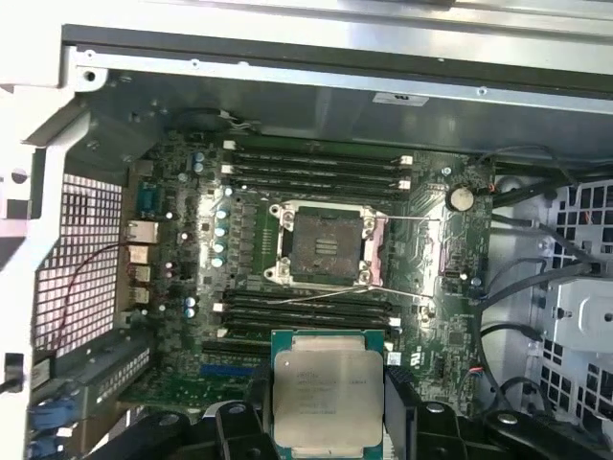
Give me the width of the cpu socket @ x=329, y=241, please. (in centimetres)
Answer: Around 8.6 cm, I'd say.
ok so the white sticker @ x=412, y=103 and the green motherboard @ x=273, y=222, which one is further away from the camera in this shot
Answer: Looks like the green motherboard.
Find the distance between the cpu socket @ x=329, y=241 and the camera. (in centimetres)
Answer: 32.9 cm from the camera.
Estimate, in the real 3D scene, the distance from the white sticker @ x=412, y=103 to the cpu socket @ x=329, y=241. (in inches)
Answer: roughly 5.5 in
